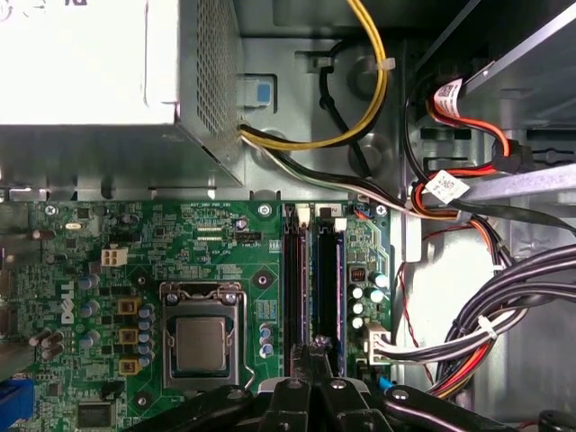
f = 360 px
Need the closer of point column 242, row 211 and point column 560, row 170 to the camera. Point column 560, row 170
Between point column 184, row 109 and point column 147, row 275, what's the distance? 16.0 cm
Give me the direct distance from point column 242, row 211 to point column 560, row 170. 16.1 cm
Does point column 380, row 92 fall at a range of less than 7 cm from the camera? (Y/N) N
Which is more close to camera, point column 184, row 109 or point column 196, row 207? Point column 184, row 109
Depth to point column 147, row 275, please. 22.1 cm
the depth at point column 467, row 233? 24.1 cm
